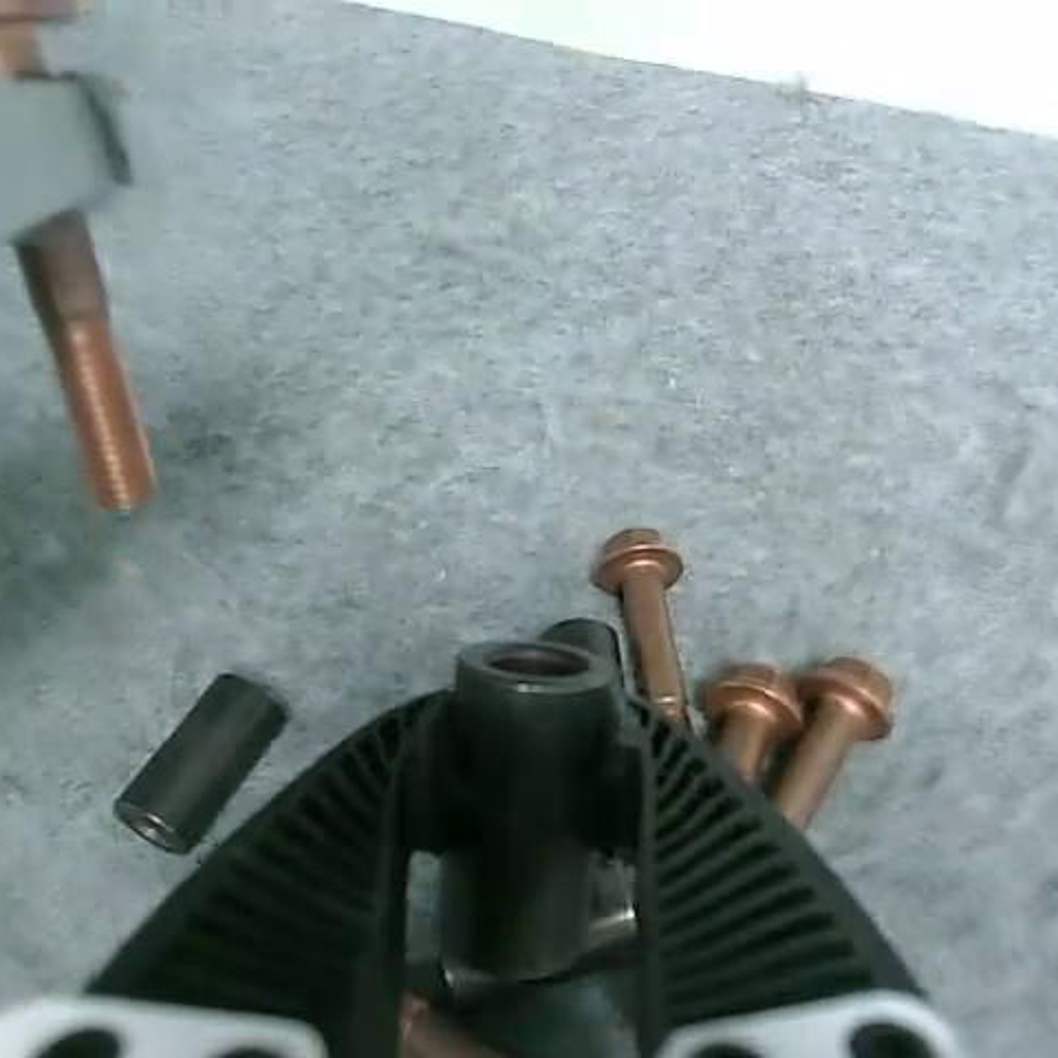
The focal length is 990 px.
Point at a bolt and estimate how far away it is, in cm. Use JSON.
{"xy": [849, 693], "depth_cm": 20.0}
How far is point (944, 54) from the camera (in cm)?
38.9
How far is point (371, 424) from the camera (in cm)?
29.0
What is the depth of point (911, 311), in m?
0.311
